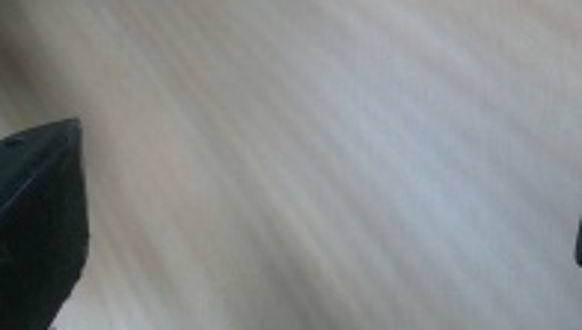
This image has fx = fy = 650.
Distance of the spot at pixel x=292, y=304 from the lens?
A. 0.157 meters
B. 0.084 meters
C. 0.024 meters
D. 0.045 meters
A
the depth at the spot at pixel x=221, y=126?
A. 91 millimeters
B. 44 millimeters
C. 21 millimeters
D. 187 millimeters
D
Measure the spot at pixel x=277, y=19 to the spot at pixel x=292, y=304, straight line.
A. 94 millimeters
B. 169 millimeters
A
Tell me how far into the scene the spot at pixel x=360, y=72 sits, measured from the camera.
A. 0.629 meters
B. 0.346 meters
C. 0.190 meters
C
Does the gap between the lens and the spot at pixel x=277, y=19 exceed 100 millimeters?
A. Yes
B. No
A
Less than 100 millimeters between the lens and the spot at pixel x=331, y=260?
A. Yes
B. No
B
